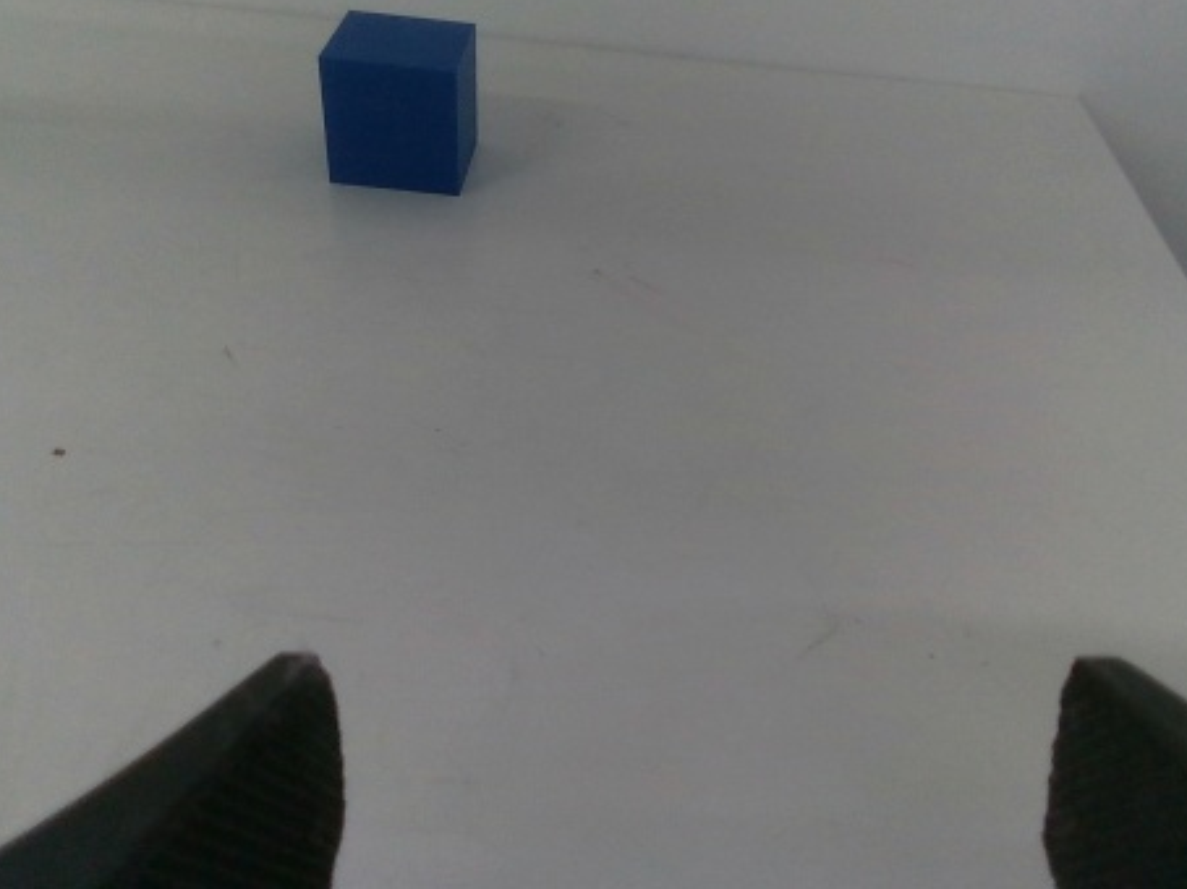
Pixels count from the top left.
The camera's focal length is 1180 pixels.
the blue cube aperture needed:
2 inches
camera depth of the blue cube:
18 inches
